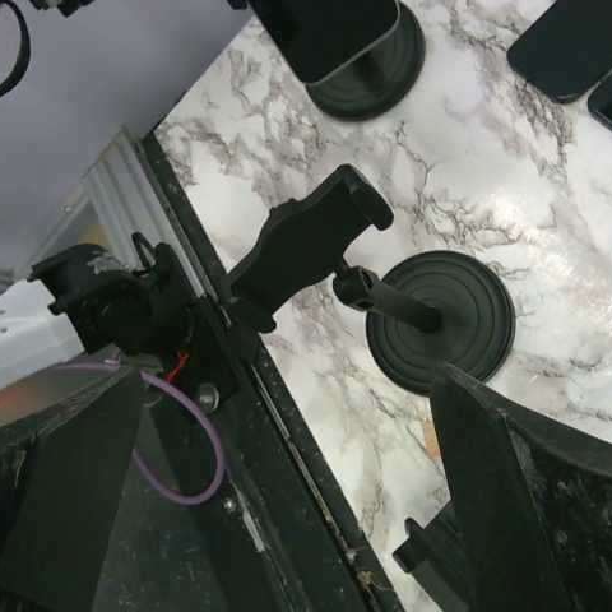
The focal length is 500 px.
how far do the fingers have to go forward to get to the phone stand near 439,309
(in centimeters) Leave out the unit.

15.8

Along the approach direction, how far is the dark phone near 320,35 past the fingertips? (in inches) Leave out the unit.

8.9

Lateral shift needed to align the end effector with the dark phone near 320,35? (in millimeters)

right by 17

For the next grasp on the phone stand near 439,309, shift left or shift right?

right

